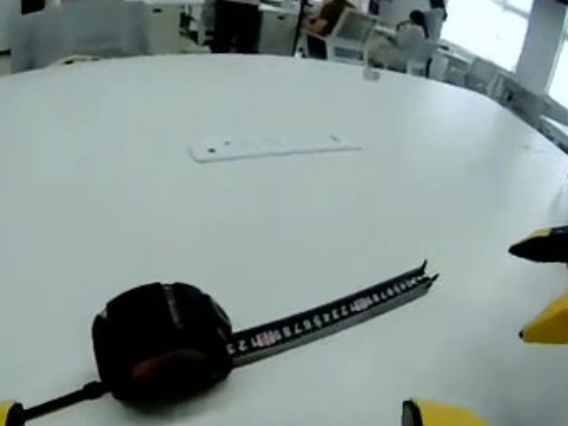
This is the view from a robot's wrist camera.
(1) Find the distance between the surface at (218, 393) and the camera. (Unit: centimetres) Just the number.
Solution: 22.5
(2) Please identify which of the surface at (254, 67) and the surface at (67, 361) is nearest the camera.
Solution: surface at (67, 361)
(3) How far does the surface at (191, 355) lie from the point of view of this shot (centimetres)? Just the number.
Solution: 18.8
